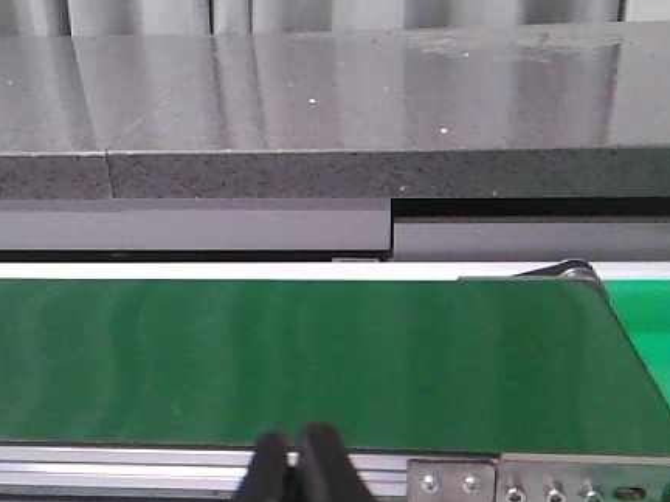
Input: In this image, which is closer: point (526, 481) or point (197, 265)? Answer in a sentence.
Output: Point (526, 481) and point (197, 265) differ in depth, and the closer of them is point (526, 481).
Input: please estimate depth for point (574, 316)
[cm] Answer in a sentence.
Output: The camera sees point (574, 316) at a depth of 39.2 cm.
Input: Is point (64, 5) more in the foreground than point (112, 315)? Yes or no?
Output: no
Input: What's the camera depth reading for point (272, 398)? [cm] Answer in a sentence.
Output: The depth of point (272, 398) is 32.9 cm.
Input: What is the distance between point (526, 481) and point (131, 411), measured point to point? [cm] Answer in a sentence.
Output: The Euclidean distance from point (526, 481) to point (131, 411) measures 16.3 cm.
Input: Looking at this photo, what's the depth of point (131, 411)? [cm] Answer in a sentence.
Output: The depth of point (131, 411) is 32.0 cm.
